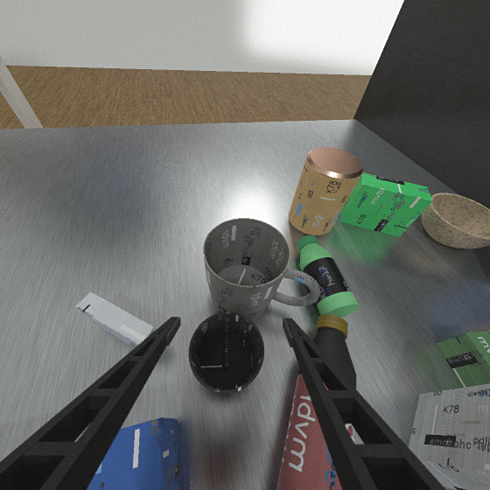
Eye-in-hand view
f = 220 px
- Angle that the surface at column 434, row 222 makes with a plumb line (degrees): 8
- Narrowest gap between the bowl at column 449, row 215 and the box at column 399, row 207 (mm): 27
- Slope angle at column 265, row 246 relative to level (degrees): 88
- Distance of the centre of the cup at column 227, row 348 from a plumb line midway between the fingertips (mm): 2
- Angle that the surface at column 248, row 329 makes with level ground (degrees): 85
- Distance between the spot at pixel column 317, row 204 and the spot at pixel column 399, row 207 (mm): 132
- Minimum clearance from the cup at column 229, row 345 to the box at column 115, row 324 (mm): 32
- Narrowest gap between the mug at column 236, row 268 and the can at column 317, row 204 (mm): 100
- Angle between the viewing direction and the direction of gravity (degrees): 40
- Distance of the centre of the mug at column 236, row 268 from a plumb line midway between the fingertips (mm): 79
